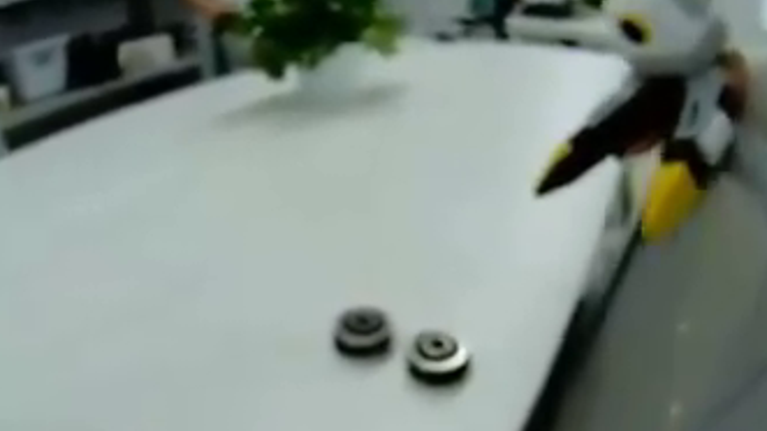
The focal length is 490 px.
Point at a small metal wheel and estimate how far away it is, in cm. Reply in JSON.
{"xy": [439, 360], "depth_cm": 30.8}
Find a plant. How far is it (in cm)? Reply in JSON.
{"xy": [304, 12], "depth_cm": 88.3}
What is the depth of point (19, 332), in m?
0.389
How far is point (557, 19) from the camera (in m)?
3.174
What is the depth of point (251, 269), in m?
0.458
